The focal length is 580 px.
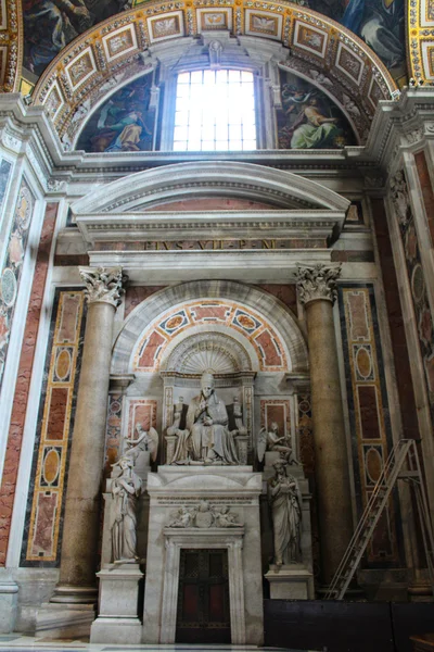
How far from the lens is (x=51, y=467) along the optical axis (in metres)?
10.8

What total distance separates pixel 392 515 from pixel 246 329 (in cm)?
441

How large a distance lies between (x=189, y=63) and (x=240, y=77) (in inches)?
53.7

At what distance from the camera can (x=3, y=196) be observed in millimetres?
11172

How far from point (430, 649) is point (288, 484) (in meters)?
4.70

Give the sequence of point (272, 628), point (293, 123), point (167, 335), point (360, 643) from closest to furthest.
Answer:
1. point (360, 643)
2. point (272, 628)
3. point (167, 335)
4. point (293, 123)

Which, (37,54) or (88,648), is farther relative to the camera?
(37,54)

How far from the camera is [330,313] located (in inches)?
447

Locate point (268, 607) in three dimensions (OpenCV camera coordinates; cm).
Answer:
(66, 361, 749)

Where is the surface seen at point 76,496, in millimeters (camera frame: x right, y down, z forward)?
(-2398, 2898, 9969)

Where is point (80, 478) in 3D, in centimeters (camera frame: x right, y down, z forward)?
(-235, 263, 1007)

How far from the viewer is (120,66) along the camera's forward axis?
14.9 meters

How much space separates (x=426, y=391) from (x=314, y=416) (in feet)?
6.59

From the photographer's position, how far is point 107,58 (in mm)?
14539

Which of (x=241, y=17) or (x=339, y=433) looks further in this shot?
(x=241, y=17)

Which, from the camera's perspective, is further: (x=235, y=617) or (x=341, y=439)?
(x=341, y=439)

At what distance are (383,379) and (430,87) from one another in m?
5.65

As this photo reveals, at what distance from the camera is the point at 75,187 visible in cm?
1329

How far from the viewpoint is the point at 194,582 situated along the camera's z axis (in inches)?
361

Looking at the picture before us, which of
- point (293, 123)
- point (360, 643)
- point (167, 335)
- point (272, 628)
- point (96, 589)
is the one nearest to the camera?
point (360, 643)

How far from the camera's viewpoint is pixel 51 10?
13359 mm

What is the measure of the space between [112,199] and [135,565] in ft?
23.4

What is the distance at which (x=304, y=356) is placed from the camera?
11516 millimetres
